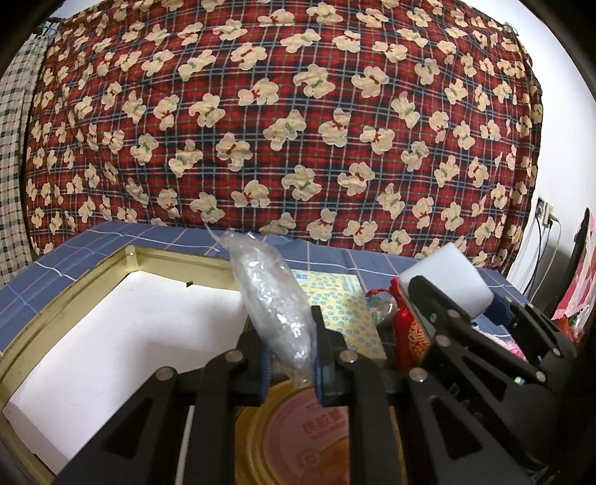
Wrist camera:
> Depth estimate for the surface at (357, 262), please.
a. 27.3 centimeters
b. 42.4 centimeters
b
> Could you estimate how far the surface at (148, 233) is from the camera?
a. 41.4 centimeters
b. 26.1 centimeters
a
> Give me the depth of the surface at (367, 69).
a. 30.8 centimeters
b. 14.4 centimeters
c. 141.2 centimeters
d. 66.0 centimeters
a
> From this vantage point, how far off is the surface at (110, 360)?
a. 58.1 centimeters
b. 28.6 centimeters
c. 14.1 centimeters
d. 118.2 centimeters
c
> Out of the surface at (186, 116) and the surface at (203, 332), which one is the farther away?
a. the surface at (203, 332)
b. the surface at (186, 116)
b
> depth from camera for the surface at (372, 380)
a. 3.5 centimeters
b. 6.4 centimeters
b
